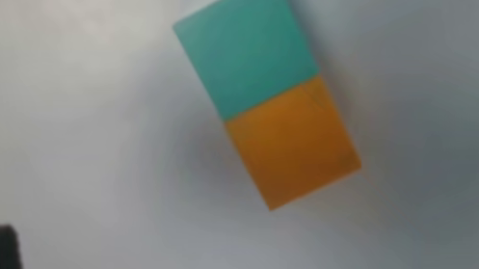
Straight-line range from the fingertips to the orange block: 100 millimeters.
